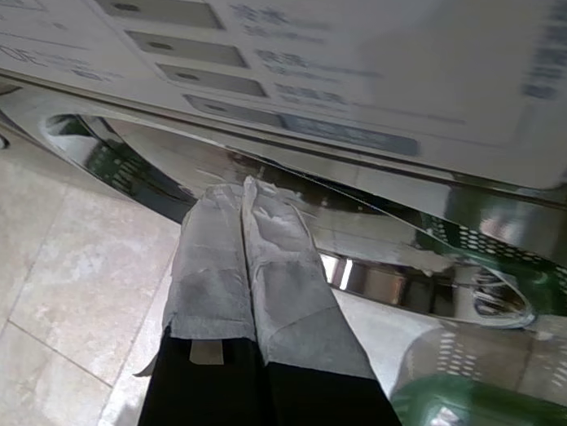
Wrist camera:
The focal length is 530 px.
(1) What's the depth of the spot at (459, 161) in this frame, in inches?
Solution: 5.2 inches
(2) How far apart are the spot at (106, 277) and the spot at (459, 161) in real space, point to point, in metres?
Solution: 1.119 metres
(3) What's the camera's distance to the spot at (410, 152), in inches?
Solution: 5.3 inches
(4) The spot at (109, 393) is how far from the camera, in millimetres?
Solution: 1079 millimetres
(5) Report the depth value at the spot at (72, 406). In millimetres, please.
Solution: 1093 millimetres
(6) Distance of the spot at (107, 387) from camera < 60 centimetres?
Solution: no
